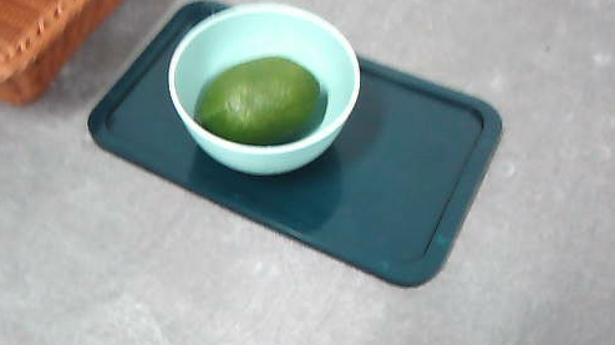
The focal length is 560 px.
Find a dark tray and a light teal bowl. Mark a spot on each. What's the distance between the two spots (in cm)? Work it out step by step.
Dark tray: at (415, 191), depth: about 38.2 cm
Light teal bowl: at (334, 57), depth: about 37.3 cm
Offset in the image plane: about 10.4 cm
Depth offset = 38.2 - 37.3 = 0.9 cm
Distance = sqrt(offset in the image plane^2 + depth offset^2) = sqrt(10.4^2 + 0.9^2) = 10.4 cm
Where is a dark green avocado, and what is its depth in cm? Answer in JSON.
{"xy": [259, 101], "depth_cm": 35.1}
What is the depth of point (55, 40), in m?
0.40
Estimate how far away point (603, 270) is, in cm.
35.8
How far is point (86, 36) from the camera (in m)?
0.45
